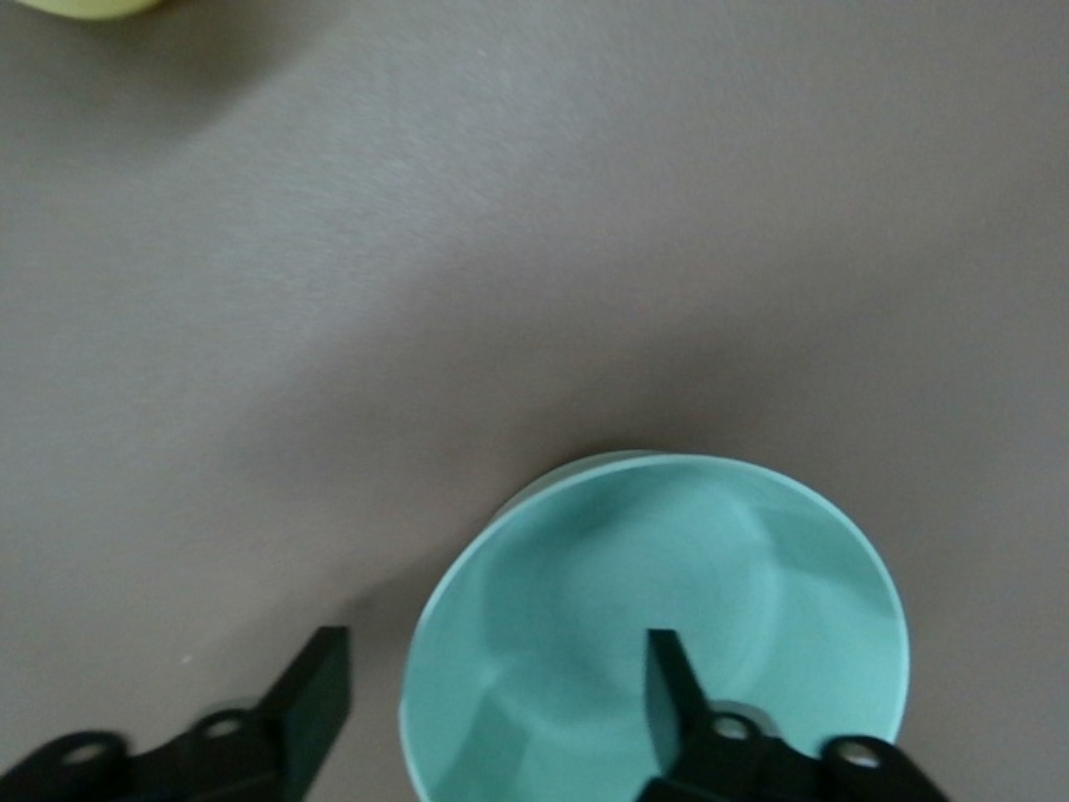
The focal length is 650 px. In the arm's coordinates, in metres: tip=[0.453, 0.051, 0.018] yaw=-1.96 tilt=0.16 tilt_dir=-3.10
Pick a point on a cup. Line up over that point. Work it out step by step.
Cup: pixel (714, 550)
Going straight down, the gripper lands at: (498, 613)
Error right in the picture ~ 0.062 m
Error up in the picture ~ 0.016 m
Picture right, in the arm's axes = (cos(yaw), sin(yaw)) = (cos(-1.96), sin(-1.96)) = (-0.379, -0.925)
Picture up, in the arm's axes = (-sin(yaw), cos(yaw)) = (0.925, -0.379)
Move = error right * picture right + error up * picture up = 0.062 * (-0.379, -0.925) + 0.016 * (0.925, -0.379) = (-0.009, -0.063) m
Goal = tip + move = (0.453, 0.051) + (-0.009, -0.063) = (0.444, -0.012) m
Distance to move = sqrt((-0.009)**2 + (-0.063)**2) = 0.064 m
Lined up already (within 0.02 m)? 0.064 >= 0.02, so no
